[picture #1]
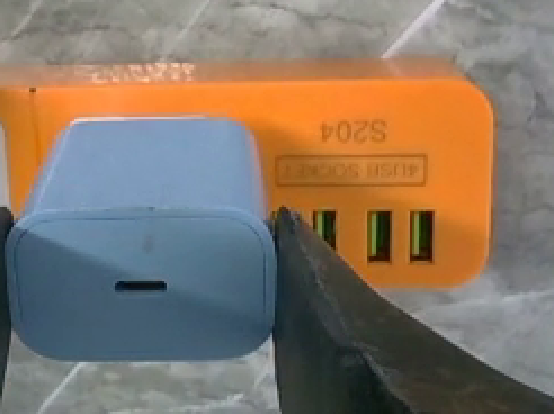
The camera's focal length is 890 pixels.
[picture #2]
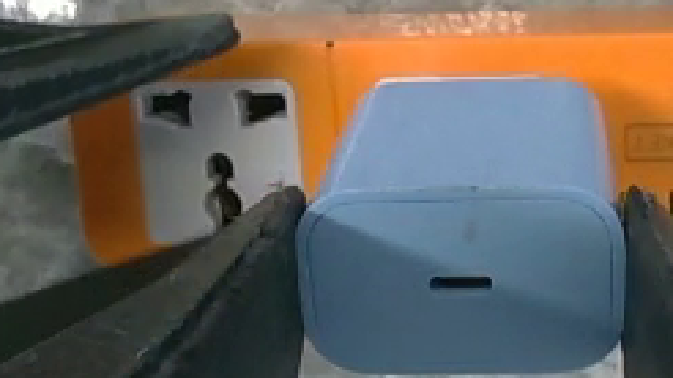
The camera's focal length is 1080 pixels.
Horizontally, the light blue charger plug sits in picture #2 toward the right.
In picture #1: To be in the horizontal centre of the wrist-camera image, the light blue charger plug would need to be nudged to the right.
